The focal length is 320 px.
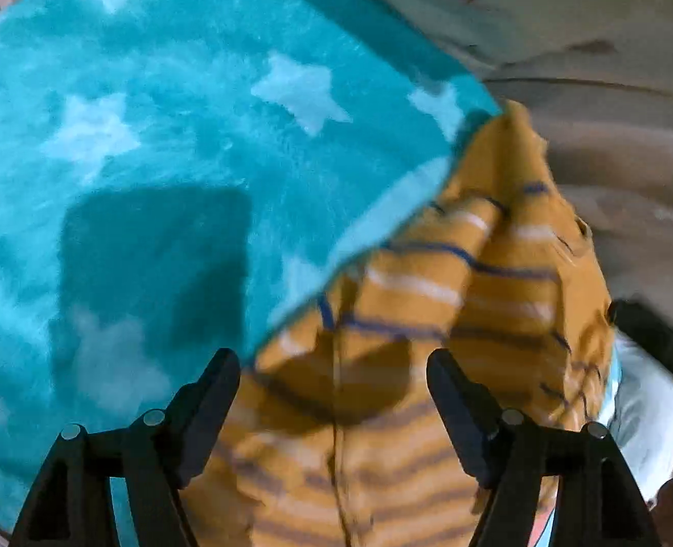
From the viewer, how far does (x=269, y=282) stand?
0.14 m

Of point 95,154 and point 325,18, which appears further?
point 325,18

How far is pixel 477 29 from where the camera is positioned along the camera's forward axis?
13.3 cm

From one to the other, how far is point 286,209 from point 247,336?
61 millimetres

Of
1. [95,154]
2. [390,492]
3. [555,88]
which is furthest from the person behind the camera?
[555,88]

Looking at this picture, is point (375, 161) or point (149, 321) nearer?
point (149, 321)

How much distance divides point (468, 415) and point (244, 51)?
18.2cm

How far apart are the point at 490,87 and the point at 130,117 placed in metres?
0.28

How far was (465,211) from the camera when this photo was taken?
161 mm

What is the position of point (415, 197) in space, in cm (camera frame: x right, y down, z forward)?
(4.6, -4.4, 17.3)

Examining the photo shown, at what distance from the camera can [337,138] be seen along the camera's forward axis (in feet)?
0.50

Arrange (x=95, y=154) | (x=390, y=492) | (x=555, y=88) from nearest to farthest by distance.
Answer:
1. (x=95, y=154)
2. (x=390, y=492)
3. (x=555, y=88)

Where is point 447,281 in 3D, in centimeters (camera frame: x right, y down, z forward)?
(5.4, 0.4, 14.7)

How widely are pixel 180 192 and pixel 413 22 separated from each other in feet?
0.60

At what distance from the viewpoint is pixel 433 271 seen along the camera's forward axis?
14.5 centimetres

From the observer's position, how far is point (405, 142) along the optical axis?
6.72 inches

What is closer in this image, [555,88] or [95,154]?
[95,154]

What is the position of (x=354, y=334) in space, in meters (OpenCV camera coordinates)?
(0.008, 0.027, 0.137)

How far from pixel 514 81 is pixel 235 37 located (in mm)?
228

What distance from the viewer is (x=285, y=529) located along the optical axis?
4.57 inches

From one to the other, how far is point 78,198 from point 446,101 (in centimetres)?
22.7

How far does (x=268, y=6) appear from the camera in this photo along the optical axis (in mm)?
127

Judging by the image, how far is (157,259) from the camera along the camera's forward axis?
12.0cm
